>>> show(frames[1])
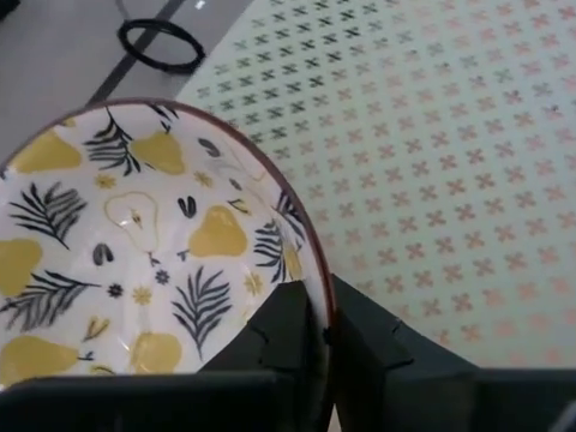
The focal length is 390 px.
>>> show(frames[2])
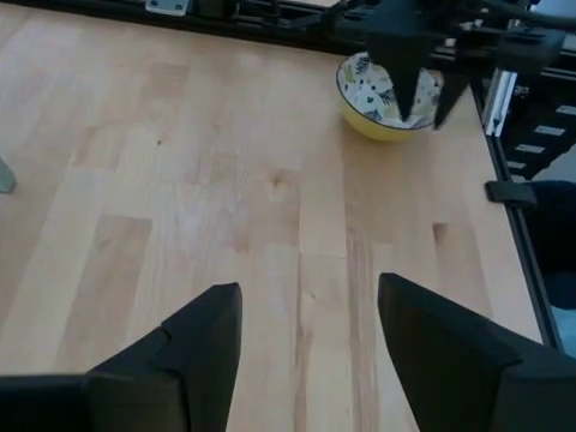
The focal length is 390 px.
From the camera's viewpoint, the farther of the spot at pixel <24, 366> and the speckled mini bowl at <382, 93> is the speckled mini bowl at <382, 93>.
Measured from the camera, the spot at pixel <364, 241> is 38.7 cm away.
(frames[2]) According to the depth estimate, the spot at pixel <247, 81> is 47.2 cm from the camera.
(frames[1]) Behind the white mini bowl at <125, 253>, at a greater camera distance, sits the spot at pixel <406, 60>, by 3.1 cm.
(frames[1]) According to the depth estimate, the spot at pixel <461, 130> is 16.6 cm from the camera.
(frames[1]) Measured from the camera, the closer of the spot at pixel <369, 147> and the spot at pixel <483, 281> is the spot at pixel <483, 281>.
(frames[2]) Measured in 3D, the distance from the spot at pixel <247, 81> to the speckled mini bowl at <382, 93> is 16.0 cm.
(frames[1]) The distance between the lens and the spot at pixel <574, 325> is 13.6 cm.
